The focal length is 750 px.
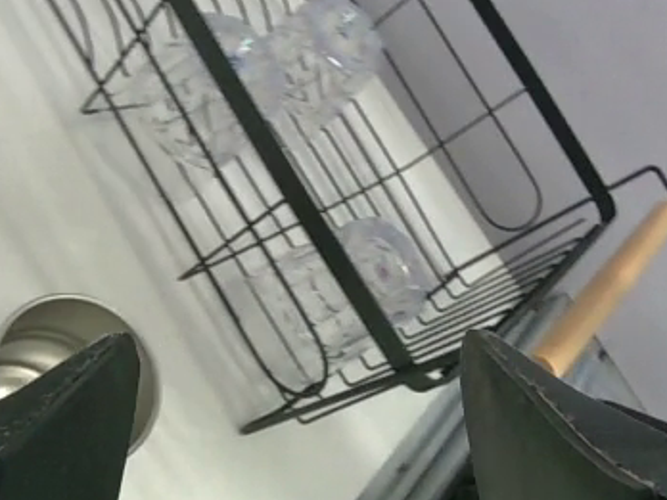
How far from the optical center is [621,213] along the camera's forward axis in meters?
0.728

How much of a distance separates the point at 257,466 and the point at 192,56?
245 millimetres

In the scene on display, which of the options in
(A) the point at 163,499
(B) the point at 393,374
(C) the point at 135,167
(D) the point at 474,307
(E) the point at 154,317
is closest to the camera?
(B) the point at 393,374

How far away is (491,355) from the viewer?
12.9 centimetres

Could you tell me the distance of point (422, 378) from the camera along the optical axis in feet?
1.152

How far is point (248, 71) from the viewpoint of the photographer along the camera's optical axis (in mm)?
427

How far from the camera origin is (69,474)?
0.107 meters

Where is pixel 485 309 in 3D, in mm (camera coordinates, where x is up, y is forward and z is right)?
(-50, 631, 126)

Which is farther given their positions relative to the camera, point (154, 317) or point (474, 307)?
point (474, 307)

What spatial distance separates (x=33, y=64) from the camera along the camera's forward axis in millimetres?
461

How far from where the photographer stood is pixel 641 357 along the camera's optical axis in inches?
30.44

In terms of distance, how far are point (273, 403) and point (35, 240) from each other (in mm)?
178

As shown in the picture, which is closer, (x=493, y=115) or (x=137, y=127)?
(x=137, y=127)

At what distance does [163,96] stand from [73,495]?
0.343 meters

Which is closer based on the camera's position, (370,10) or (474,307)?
(474,307)

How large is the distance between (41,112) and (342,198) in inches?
9.39

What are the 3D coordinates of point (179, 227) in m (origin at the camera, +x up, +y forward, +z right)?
(0.015, 0.484, -0.101)

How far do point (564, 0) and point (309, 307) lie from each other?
409 millimetres

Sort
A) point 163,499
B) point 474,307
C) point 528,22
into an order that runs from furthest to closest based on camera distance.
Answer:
point 528,22 > point 474,307 > point 163,499

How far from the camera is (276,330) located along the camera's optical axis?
1.597ft

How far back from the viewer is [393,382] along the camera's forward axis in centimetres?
35.6

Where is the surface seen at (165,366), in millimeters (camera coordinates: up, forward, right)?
(-69, 437, -99)

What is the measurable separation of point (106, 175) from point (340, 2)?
0.200 m
